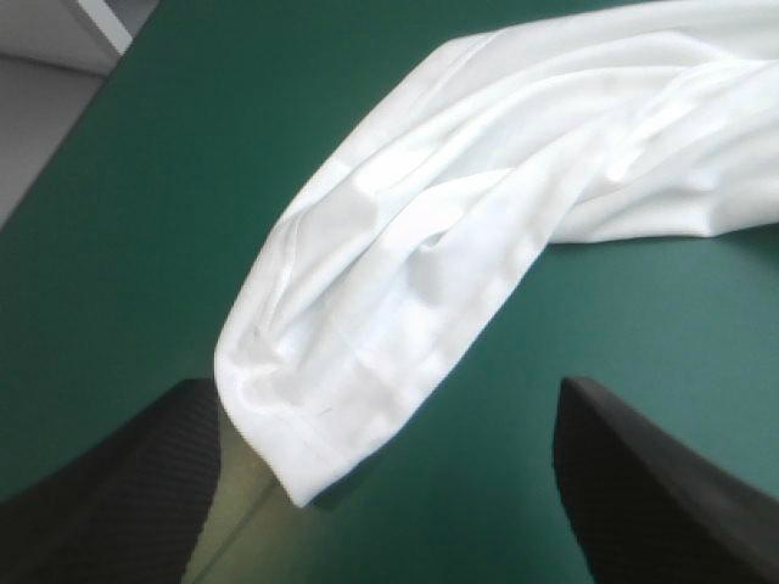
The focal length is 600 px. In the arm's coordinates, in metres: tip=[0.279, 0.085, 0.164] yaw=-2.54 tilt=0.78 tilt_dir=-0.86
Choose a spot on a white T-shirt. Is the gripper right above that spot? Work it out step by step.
White T-shirt: at (402, 269)
Where the gripper would land: (421, 461)
Offset right in the picture ~ -0.004 m
Offset up in the picture ~ 0.068 m
Picture right, in the arm's axes = (cos(yaw), sin(yaw)) = (cos(-2.54), sin(-2.54)) = (-0.824, -0.566)
Picture up, in the arm's axes = (-sin(yaw), cos(yaw)) = (0.566, -0.824)
Move = offset right * picture right + offset up * picture up = -0.004 * (-0.824, -0.566) + 0.068 * (0.566, -0.824) = (0.042, -0.054) m
Target = tip + move = (0.279, 0.085) + (0.042, -0.054) = (0.321, 0.031) m
Distance to move = sqrt(0.042**2 + (-0.054)**2) = 0.068 m
Lined up (within 0.02 m)? 0.068 >= 0.02, so no
